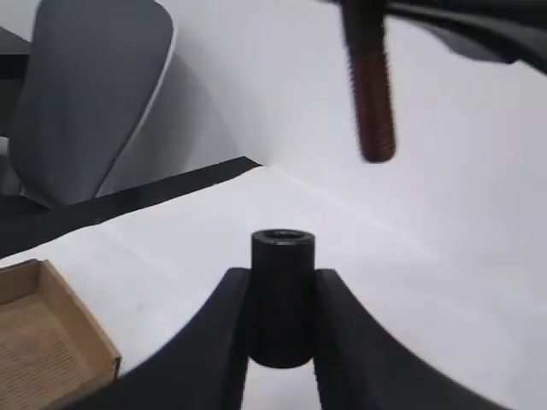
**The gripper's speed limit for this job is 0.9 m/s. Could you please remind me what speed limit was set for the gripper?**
The gripper's speed limit is 0.9 m/s.

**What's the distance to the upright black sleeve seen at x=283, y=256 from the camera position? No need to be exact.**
11 cm.

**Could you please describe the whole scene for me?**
A black cylindrical object stands upright near the lower middle of the view, with dark gripper fingers around it, over a pale surface. A blurry dark part with a reddish-brown tip hangs down from the upper right. On the left there are an open brown box, a black strip and a grey panel.

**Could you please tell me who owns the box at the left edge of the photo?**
I'm sorry, but the photo doesn't show who owns it.

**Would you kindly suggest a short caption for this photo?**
Gripper view over a pale surface

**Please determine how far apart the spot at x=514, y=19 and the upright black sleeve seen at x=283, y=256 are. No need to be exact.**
7 cm.

